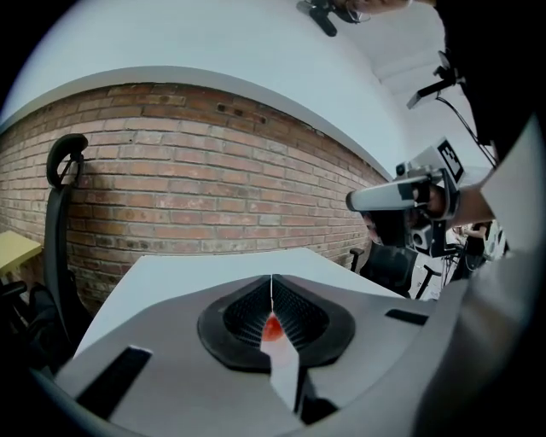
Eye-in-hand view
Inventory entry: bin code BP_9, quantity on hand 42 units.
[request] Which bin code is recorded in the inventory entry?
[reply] The recorded bin code is BP_9.
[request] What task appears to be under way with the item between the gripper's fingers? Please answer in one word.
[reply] Grasping
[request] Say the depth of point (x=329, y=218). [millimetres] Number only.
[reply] 802
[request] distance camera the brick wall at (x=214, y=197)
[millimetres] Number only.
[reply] 465
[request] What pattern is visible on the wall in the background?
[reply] The wall shows rows of reddish-brown bricks separated by lighter mortar lines.
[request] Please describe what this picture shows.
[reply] A wide-angle view from a gripper shows dark ribbed fingers holding a white and red-orange item above a white surface, with a brick wall, office chairs and another hand-held device in the background.
